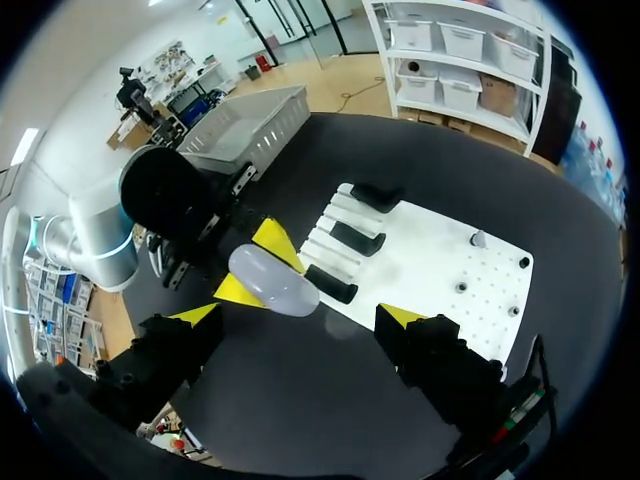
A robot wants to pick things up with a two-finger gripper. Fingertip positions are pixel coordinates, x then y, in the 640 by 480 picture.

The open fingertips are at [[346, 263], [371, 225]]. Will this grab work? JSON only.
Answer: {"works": true}

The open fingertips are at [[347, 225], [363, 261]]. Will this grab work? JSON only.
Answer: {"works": false, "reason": "finger_hits_object"}

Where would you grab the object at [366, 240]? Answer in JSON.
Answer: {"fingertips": [[349, 259], [366, 228]]}

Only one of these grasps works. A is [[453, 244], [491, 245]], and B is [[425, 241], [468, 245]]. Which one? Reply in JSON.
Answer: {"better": "A", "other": "finger_hits_object"}

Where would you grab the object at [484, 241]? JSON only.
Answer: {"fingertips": [[457, 243], [488, 246]]}

